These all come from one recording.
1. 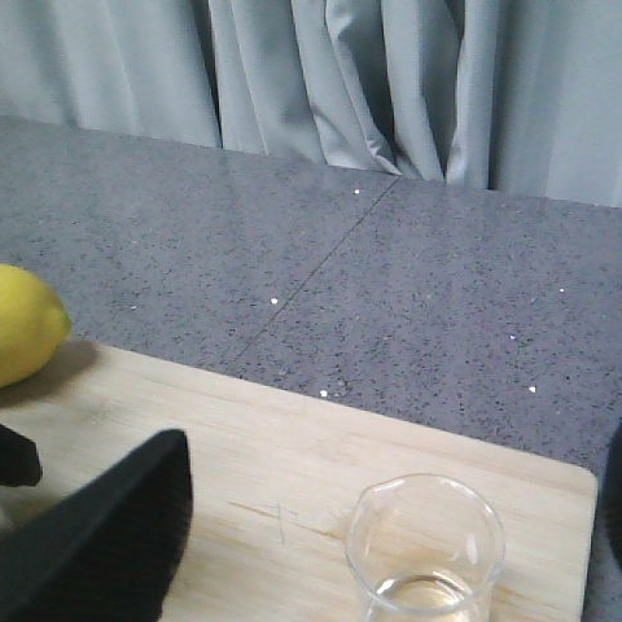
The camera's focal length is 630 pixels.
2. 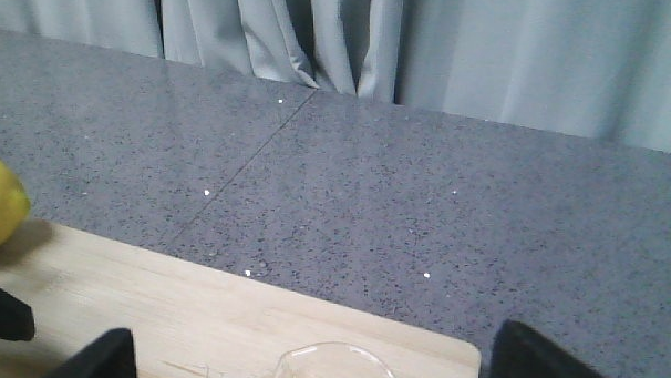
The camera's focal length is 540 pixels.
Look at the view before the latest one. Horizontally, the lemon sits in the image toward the left.
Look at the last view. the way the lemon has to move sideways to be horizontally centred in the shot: right.
